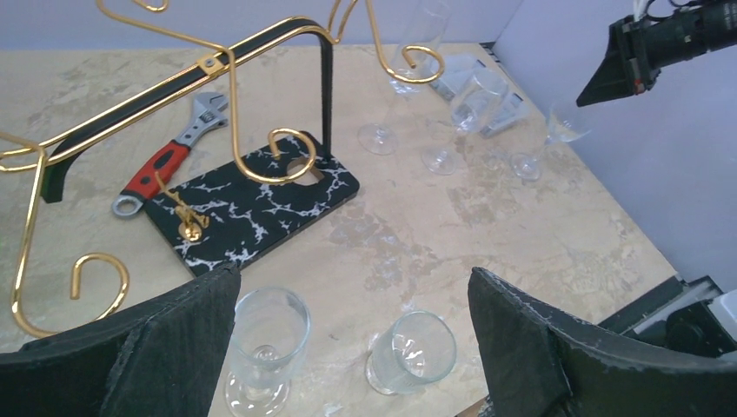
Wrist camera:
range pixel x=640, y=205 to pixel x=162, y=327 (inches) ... 37.0
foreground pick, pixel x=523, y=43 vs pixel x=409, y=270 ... pixel x=409, y=270
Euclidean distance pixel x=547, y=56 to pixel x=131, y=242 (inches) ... 37.4
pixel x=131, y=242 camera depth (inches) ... 17.3
